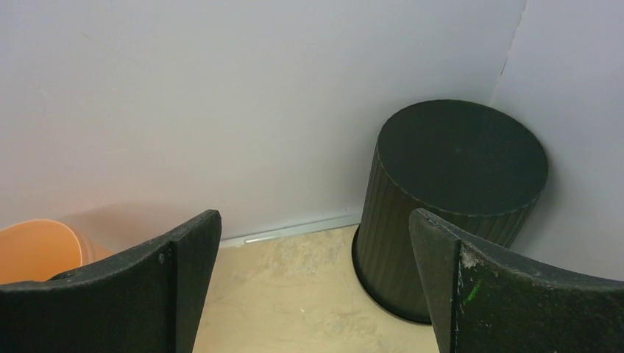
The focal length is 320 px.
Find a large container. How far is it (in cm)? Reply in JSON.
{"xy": [460, 162], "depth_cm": 34.6}
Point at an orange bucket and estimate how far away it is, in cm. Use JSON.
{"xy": [44, 249], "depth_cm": 46.3}
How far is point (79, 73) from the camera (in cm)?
33.6
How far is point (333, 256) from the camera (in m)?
0.59
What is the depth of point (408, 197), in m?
0.33
